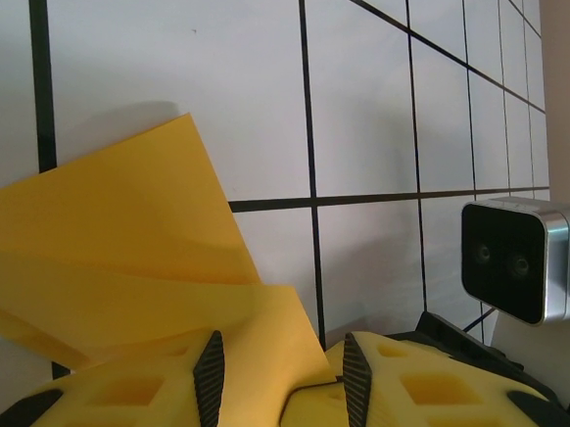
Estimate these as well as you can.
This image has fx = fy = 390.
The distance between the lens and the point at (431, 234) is 247mm.
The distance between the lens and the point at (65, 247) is 92mm.
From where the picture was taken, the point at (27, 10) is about 90mm away.
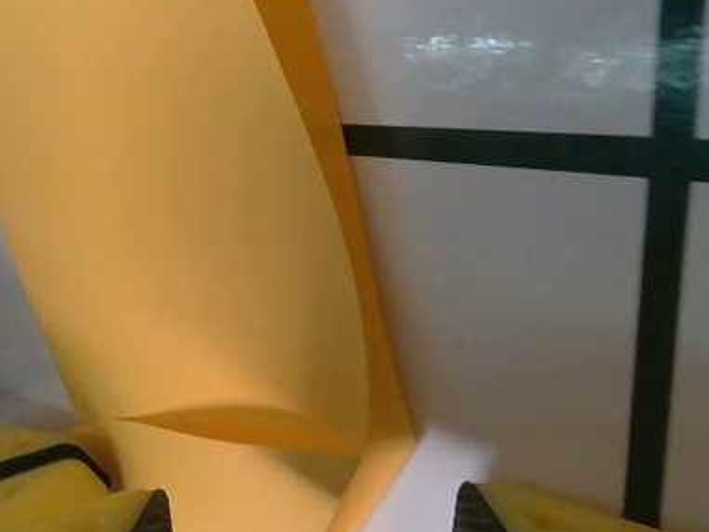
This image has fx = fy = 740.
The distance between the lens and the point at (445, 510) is 101mm.
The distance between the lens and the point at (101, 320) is 141mm.
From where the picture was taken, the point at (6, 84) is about 137mm away.
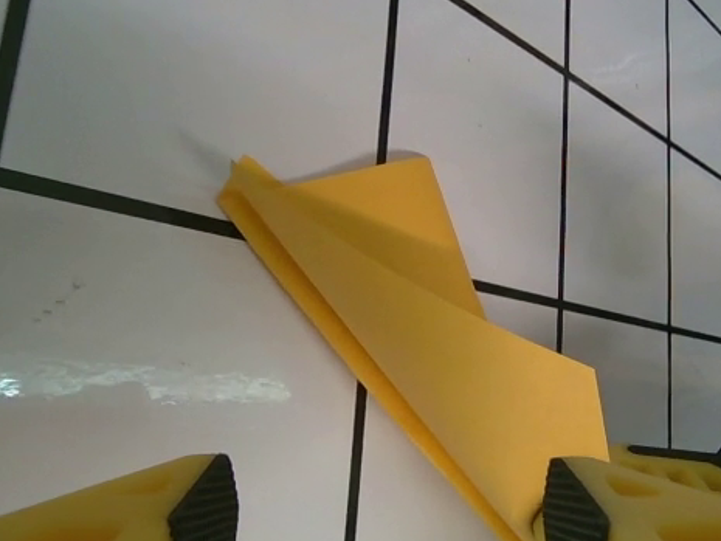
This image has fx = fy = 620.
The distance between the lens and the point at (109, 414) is 132mm.
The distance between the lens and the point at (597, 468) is 83mm.
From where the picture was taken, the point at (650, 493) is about 75mm away.
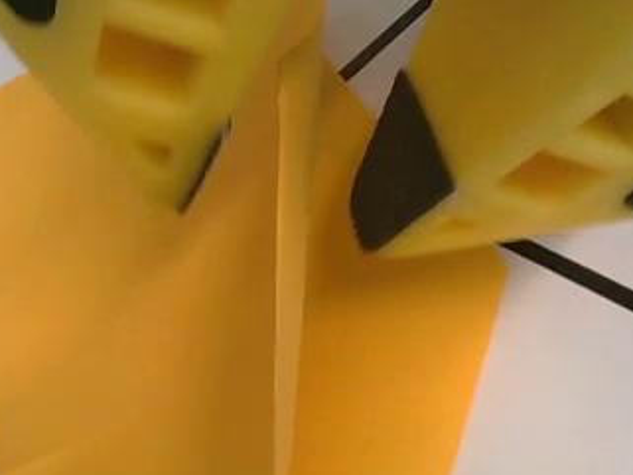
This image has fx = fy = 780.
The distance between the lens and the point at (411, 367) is 128mm.
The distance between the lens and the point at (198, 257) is 148mm.
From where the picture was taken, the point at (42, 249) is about 157mm away.
